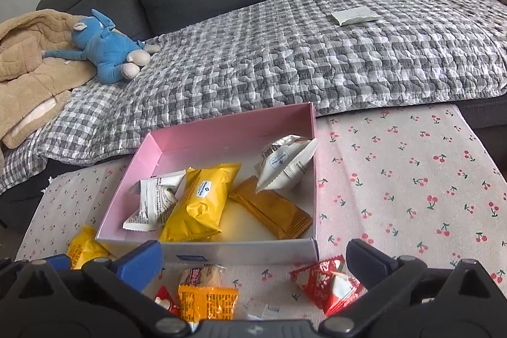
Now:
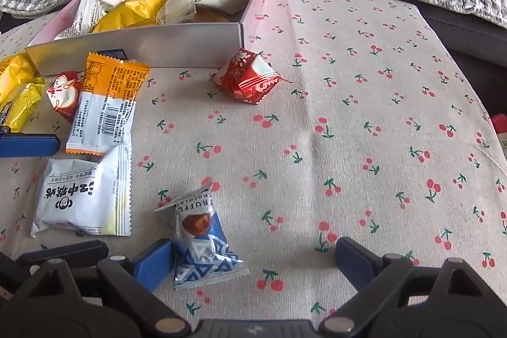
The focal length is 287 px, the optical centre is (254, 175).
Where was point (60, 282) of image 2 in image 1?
on the gripper
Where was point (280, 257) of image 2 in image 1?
out of view
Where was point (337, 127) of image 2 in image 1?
hidden
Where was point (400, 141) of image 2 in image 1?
hidden
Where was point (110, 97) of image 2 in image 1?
hidden
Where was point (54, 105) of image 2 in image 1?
hidden
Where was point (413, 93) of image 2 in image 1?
[468, 246]
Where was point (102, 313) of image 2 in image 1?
on the gripper
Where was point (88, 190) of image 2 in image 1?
out of view
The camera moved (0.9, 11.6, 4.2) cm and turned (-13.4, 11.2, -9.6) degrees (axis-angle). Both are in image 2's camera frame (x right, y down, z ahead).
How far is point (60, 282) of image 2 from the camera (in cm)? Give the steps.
Same point in image 1: it moves with the camera, so can't triangulate
Estimated depth ≈ 6.5 cm
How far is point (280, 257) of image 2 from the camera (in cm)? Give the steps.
Same point in image 1: out of view, so can't triangulate
Estimated depth ≈ 15.4 cm
